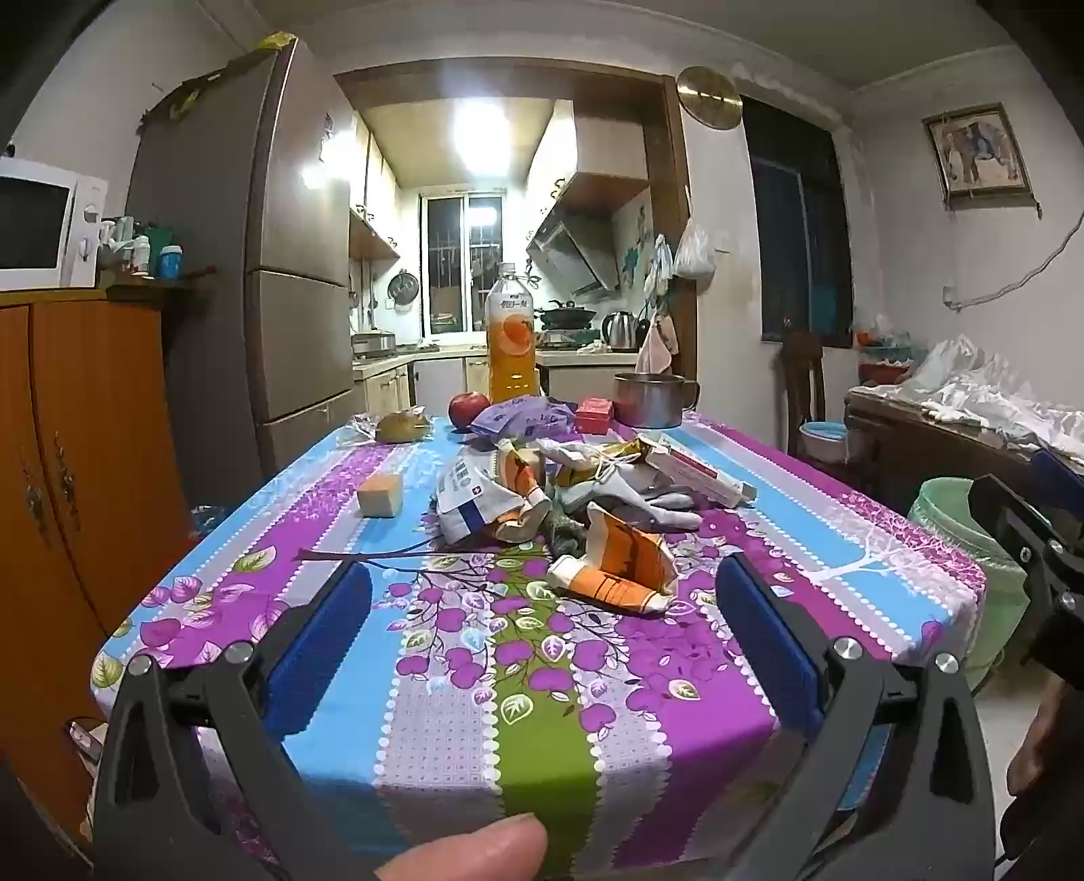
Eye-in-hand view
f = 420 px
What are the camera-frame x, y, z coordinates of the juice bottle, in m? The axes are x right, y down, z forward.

(-0.060, -0.239, 0.678)

